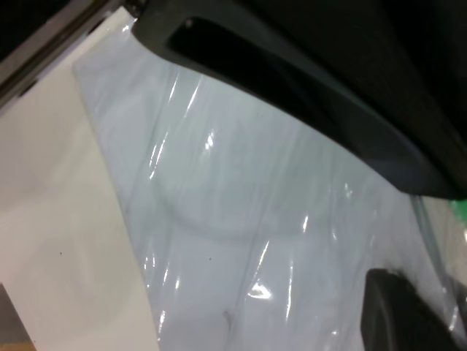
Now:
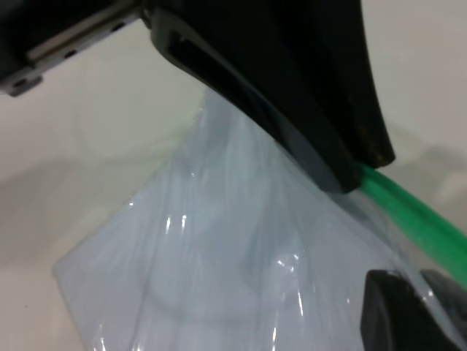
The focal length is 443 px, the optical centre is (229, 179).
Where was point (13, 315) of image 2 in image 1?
[44, 258]
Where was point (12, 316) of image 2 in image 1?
[43, 260]
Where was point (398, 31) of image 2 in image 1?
out of view
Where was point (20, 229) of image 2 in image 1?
[17, 167]
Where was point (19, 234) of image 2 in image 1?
[18, 173]
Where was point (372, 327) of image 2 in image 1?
on the gripper
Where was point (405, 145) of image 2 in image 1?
out of view
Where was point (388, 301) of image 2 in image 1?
on the gripper
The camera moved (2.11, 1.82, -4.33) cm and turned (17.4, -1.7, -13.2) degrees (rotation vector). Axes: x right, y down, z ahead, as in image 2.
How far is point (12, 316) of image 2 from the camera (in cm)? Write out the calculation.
Same point in image 1: (43, 260)
Lens distortion: small
With the camera's turn undone = (43, 260) rotated by (-17.4, 1.7, 13.2) degrees = (11, 359)
Disparity in y = 359 - 316 = 43 px
Pixels from centre = 359 - 179 = 180 px
Depth = (focal length * move down - pixels from centre * move ahead) / disparity = (443 * 1.82 - 180 * (-4.33)) / 43 = (806.26 - (-779.4)) / 43 = 1585.66 / 43 = 36.9 cm
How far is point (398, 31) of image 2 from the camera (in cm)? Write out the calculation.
Same point in image 1: out of view, so can't triangulate
Depth by eye ~ 36.9 cm
